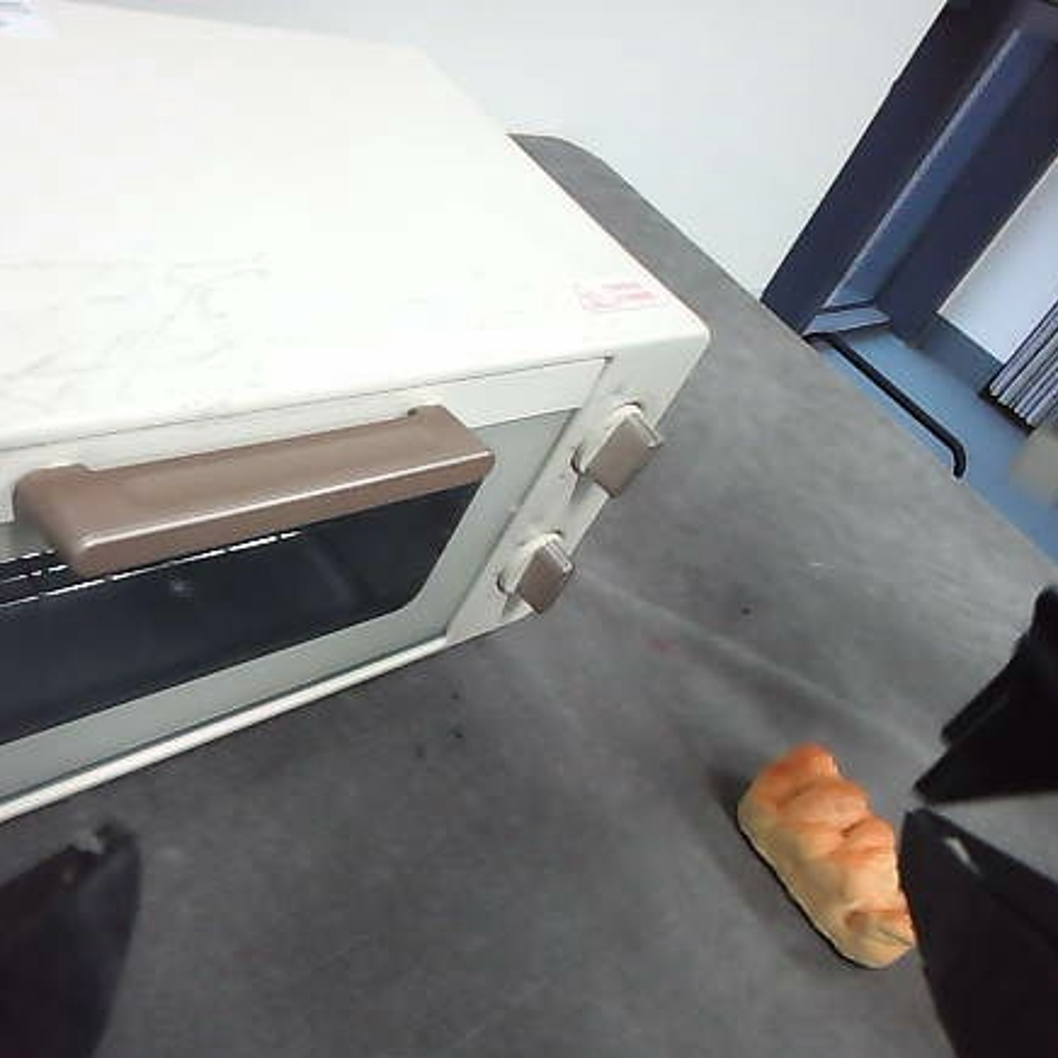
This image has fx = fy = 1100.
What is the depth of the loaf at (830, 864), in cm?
52.3
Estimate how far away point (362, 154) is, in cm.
40.8
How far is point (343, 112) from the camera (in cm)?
42.7
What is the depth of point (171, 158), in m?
0.347
